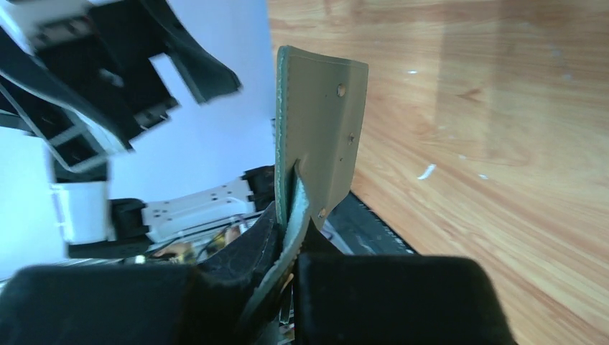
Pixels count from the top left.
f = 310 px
1. Going by depth from the camera, is point (319,238) the nearer one relative to point (518,159)?
(1) No
(2) Yes
2
2. distance from point (207,72) to point (319,238)?
(1) 312 mm
(2) 188 mm
2
3. Give me the range from the camera to point (389,18).
(1) 329 mm
(2) 596 mm
1
4. Please report the distance between the lens and point (549,272).
(1) 500 mm
(2) 229 mm
2
